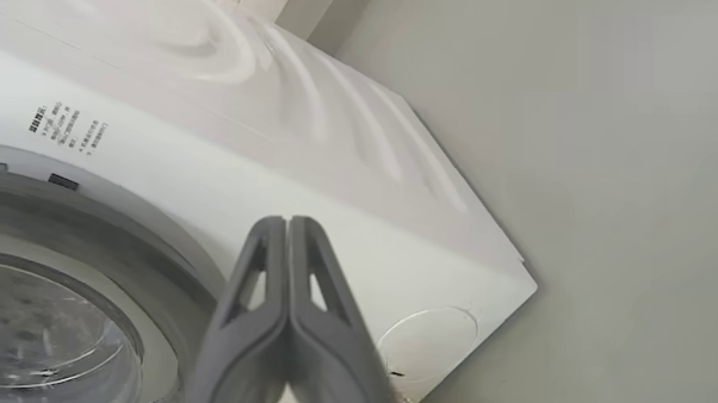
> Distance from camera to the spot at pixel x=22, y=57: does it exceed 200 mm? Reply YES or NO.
YES
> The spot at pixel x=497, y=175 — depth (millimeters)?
It's about 750 mm away.
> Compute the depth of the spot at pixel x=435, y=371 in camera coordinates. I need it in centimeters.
It's about 64.6 cm away.
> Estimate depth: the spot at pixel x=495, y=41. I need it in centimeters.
Roughly 85.4 cm.
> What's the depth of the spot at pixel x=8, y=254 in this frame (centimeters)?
It's about 39.1 cm away.
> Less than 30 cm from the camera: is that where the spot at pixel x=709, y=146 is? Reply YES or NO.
NO
